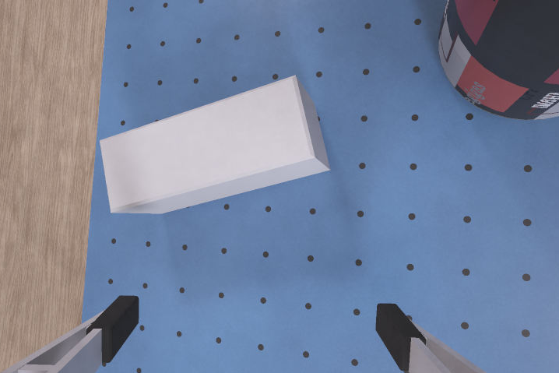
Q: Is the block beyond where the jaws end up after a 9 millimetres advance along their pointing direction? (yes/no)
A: yes
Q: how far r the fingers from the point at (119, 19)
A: 174 millimetres
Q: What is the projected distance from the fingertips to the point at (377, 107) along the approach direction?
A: 43 millimetres
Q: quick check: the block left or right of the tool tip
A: left
